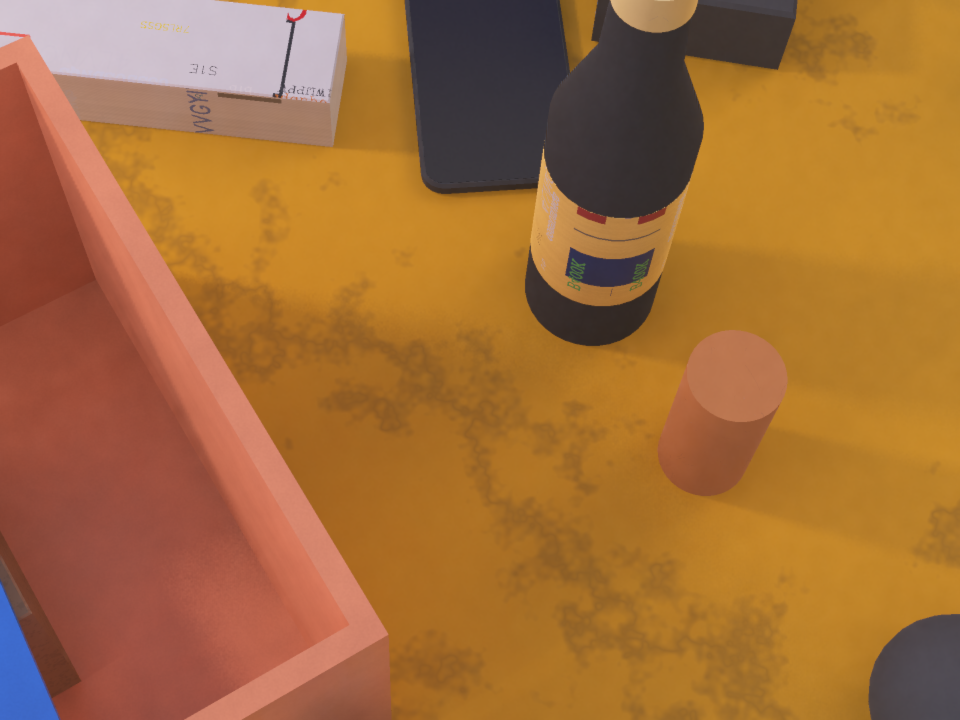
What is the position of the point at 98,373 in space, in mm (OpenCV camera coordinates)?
(-168, 6, 720)

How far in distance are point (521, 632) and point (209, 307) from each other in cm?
20.4

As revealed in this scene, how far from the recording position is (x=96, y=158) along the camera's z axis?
573 millimetres

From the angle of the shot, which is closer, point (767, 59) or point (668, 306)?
point (668, 306)

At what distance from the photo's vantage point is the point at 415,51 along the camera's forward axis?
79.3cm

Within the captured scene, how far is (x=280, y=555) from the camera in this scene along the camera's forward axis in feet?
1.95

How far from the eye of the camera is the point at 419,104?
2.561ft

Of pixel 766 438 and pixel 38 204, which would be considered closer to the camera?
pixel 38 204

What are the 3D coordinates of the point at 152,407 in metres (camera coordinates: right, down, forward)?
(-0.143, 0.021, 0.714)

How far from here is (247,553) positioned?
0.69m

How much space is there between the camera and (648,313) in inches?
29.27

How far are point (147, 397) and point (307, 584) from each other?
19.0cm

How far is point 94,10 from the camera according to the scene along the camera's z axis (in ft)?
2.49

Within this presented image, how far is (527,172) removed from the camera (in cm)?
76.7

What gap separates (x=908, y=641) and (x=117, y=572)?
0.32 meters

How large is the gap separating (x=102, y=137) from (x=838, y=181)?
351 millimetres

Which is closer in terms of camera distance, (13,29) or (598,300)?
(598,300)
